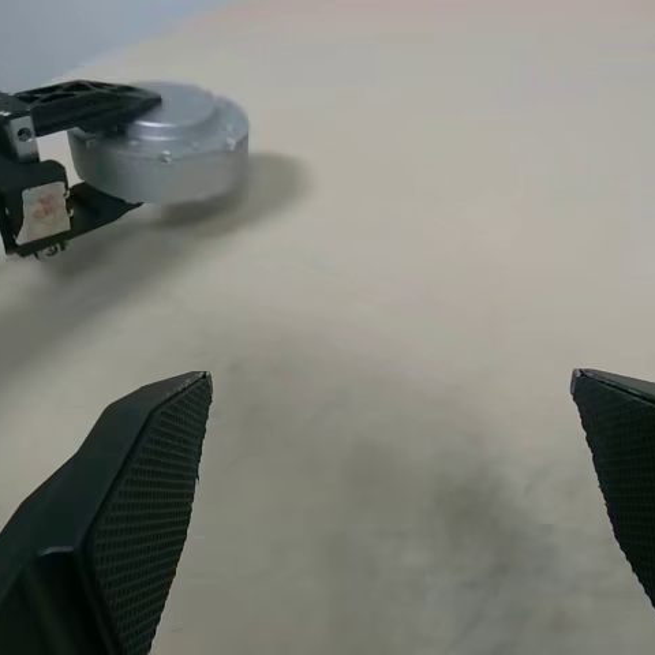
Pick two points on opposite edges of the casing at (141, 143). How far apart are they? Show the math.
Real size ≈ 8.2 cm
Endpoints: (68, 143), (247, 143)
Size in the image = 247 - 68 = 179 px
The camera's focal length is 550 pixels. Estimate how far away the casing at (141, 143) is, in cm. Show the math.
Depth = focal length * real size / size in the image = 550 * 8.2 / 179 = 25.2 cm
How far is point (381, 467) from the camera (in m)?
0.175
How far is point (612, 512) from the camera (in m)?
0.088
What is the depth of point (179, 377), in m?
0.096
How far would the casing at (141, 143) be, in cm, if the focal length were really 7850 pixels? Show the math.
Depth = focal length * real size / size in the image = 7850 * 8.2 / 179 = 359.6 cm
